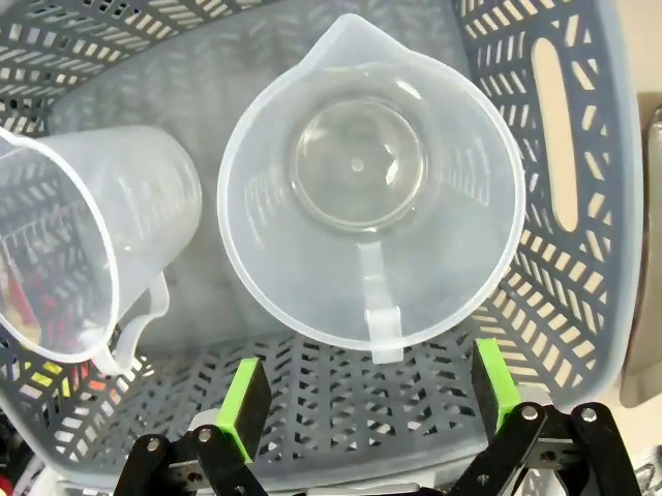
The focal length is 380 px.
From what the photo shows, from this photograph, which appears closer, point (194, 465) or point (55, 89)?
point (194, 465)

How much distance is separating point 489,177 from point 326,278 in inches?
3.17

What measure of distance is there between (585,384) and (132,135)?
24.4 centimetres

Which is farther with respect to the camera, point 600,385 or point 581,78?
point 600,385

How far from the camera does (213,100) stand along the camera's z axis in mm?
200

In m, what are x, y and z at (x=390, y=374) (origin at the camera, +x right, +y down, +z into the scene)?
(0.030, 0.063, 0.187)

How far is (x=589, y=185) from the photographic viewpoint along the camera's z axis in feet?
0.399

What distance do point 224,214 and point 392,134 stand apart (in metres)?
0.131

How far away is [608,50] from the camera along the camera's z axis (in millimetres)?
84

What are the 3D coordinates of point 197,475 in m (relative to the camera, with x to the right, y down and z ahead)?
(-0.038, 0.063, 0.088)

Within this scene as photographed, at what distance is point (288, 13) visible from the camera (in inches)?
7.21

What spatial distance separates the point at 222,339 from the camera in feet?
0.829

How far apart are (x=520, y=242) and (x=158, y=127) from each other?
224 mm

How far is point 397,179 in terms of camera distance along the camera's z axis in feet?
0.710

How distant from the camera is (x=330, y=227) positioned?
0.225 meters

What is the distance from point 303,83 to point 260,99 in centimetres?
1.6

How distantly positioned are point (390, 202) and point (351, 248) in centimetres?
3.7

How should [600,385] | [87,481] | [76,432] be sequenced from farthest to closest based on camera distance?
[76,432] > [87,481] > [600,385]

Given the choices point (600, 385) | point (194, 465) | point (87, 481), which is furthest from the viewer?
point (87, 481)

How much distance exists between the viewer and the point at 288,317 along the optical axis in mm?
123

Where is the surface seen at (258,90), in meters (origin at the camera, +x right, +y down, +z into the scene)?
(-0.043, -0.094, 0.199)

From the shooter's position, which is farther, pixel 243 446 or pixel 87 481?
pixel 87 481

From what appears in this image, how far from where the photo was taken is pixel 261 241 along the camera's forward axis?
0.134 metres
